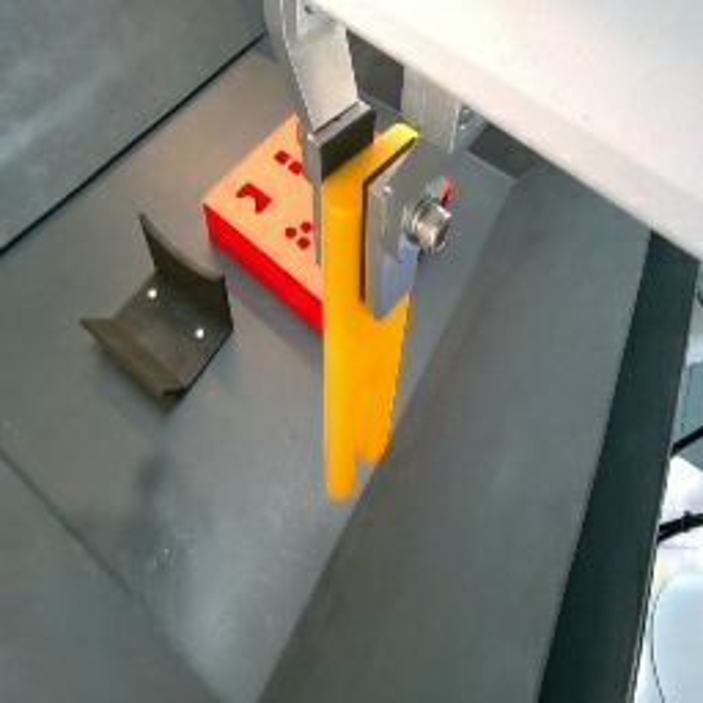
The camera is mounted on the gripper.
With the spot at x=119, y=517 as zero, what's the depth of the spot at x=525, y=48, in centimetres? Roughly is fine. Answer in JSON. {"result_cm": -34}
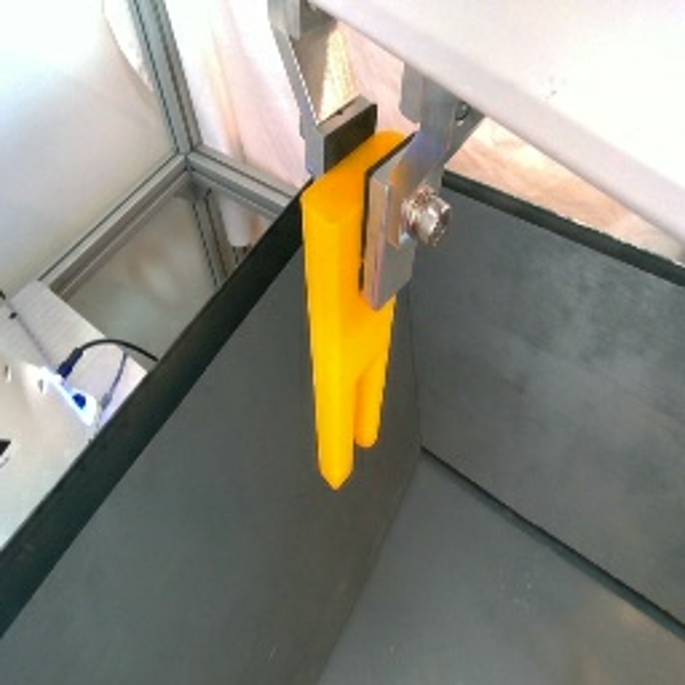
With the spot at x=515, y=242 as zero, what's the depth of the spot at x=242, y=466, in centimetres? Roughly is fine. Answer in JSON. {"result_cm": -8}
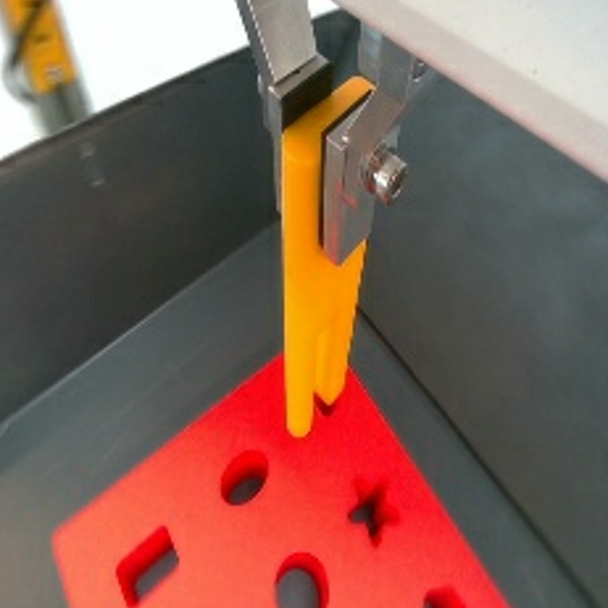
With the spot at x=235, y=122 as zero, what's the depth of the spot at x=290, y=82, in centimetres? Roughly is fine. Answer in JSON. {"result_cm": -27}
